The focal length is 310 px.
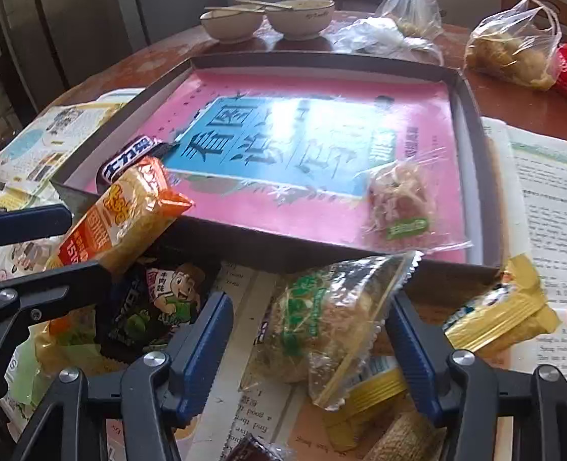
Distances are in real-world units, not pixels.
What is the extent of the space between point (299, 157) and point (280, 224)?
0.061 meters

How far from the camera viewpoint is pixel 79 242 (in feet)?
0.428

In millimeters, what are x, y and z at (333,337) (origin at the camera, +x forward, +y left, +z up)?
(101, -16, -36)

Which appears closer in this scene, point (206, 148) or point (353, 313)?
point (353, 313)

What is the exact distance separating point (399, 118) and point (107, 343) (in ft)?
0.849

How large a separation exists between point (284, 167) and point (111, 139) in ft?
0.563

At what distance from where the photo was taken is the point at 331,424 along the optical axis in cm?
11.5

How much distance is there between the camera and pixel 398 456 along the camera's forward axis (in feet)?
0.258

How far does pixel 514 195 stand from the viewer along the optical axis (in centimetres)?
17.9

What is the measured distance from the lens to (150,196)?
0.128 metres

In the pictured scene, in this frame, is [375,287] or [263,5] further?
[263,5]

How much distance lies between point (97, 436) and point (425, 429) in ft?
0.336

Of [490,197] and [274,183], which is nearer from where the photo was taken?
[490,197]

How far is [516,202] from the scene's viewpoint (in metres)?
0.174

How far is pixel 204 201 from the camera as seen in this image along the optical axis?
20.0 centimetres

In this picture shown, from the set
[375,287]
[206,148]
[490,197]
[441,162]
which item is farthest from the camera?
[206,148]

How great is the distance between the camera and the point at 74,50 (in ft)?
2.654

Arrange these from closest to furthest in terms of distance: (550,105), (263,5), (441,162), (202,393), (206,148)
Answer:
1. (202,393)
2. (441,162)
3. (206,148)
4. (550,105)
5. (263,5)

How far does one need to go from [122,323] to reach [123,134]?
0.199m

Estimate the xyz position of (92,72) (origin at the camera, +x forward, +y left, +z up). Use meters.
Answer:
(0.868, 0.711, 0.557)

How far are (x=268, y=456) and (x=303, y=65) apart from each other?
12.78 inches

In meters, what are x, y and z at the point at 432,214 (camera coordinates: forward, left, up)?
(0.130, -0.068, 0.007)

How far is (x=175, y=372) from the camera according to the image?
0.248 ft
